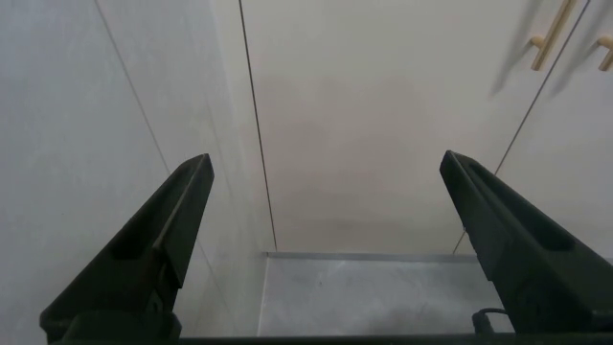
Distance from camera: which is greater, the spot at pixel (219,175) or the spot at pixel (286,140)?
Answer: the spot at pixel (286,140)
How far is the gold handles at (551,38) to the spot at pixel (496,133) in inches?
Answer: ~5.6 inches
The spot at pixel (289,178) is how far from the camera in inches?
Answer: ~20.4 inches
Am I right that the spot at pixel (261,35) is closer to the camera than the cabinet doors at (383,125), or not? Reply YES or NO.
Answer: YES
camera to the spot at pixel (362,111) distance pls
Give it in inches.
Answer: ~16.9 inches
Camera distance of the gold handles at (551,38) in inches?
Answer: ~13.7 inches
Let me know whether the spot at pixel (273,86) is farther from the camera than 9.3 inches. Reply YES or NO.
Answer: YES
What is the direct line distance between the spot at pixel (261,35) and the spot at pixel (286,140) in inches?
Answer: ~6.0 inches
